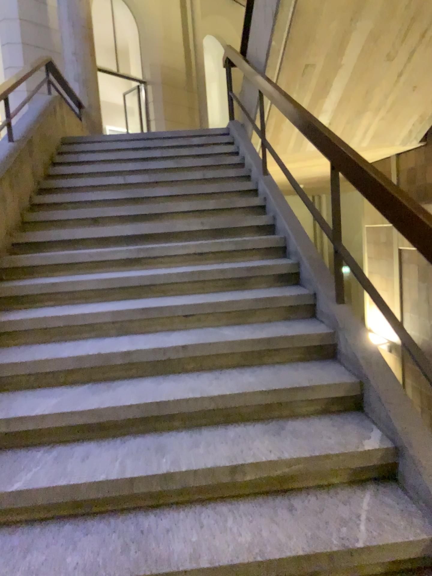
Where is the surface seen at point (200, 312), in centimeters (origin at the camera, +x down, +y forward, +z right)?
(18, 276, -8)

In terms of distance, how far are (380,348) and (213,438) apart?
0.81 m

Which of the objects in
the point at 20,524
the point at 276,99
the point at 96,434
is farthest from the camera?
the point at 276,99

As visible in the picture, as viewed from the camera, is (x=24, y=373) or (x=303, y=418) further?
(x=24, y=373)

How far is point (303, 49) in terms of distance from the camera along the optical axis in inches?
174

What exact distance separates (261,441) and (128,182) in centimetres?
306

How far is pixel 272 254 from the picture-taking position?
10.8 feet

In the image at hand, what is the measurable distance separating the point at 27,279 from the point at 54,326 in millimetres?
532

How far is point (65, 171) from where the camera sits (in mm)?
4648

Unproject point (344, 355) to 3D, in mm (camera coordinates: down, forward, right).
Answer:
(364, 2383, 638)

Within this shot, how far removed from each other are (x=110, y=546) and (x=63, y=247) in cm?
224

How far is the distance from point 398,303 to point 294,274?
125 centimetres

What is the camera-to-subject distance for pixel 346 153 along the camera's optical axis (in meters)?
2.22

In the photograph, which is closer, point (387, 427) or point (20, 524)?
point (20, 524)

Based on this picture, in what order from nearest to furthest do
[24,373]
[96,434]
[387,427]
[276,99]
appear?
[387,427]
[96,434]
[24,373]
[276,99]

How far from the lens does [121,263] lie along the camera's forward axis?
323cm

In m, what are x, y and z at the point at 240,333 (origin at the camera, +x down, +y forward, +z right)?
(0.27, 2.49, 0.13)

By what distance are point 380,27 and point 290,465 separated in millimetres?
3997

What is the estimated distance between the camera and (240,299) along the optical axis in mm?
2779

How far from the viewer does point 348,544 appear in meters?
1.52

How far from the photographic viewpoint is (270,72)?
4.66 meters

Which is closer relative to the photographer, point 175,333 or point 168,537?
point 168,537

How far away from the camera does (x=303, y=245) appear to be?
10.1ft
